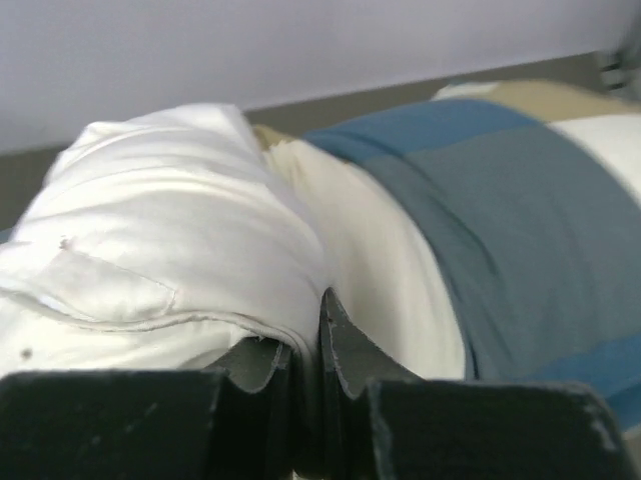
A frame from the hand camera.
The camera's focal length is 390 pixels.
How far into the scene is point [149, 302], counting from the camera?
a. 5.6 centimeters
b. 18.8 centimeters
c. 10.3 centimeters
c. 10.3 centimeters
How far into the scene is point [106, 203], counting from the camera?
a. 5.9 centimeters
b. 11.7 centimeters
b. 11.7 centimeters
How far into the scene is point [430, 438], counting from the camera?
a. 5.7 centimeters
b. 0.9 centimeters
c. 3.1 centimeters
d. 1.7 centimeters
c. 3.1 centimeters
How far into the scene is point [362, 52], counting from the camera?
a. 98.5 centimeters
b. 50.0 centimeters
b. 50.0 centimeters
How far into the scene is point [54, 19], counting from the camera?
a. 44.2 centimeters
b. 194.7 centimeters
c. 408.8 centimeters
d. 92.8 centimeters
a. 44.2 centimeters
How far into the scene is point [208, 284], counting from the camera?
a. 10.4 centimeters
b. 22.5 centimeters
a. 10.4 centimeters
